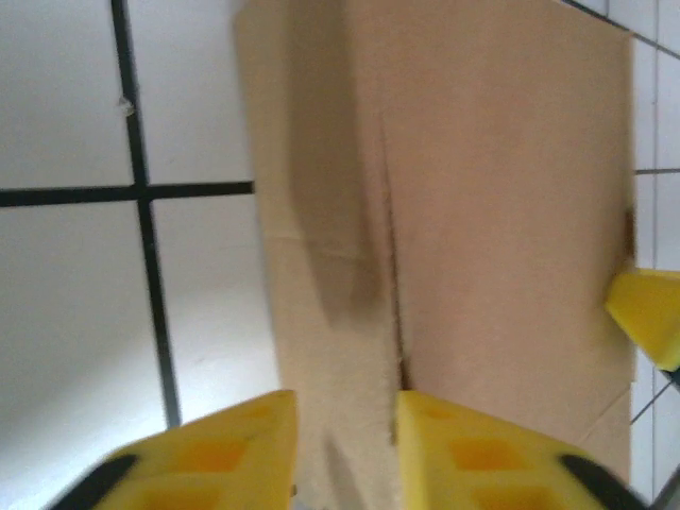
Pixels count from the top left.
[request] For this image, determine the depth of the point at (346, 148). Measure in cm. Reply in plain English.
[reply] The point at (346, 148) appears at a camera distance of 9.2 centimeters.
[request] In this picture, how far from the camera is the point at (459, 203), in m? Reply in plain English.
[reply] The z-distance from the camera to the point at (459, 203) is 0.110 meters.
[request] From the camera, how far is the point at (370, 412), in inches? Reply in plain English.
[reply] Along the camera's viewing axis, the point at (370, 412) is 3.9 inches out.
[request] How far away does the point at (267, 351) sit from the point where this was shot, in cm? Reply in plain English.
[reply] The point at (267, 351) sits 13.2 centimeters from the camera.
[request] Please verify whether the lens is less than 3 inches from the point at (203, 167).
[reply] No.
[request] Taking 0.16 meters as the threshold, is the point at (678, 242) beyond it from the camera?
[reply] Yes.
